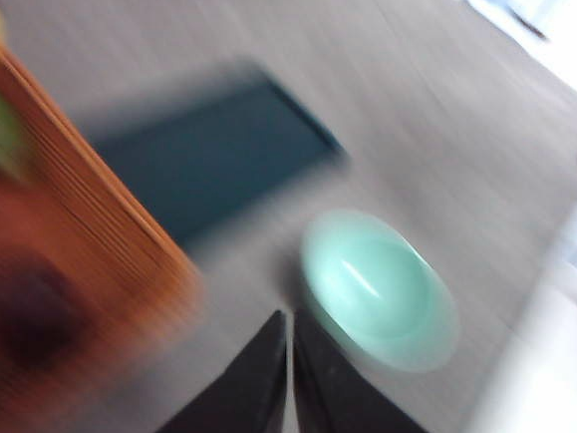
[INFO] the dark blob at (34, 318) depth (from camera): 0.30m
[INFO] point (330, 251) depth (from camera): 0.44m
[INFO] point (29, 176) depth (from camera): 0.40m
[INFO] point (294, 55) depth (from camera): 0.65m
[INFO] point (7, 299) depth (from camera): 0.29m
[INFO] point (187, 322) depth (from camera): 0.38m
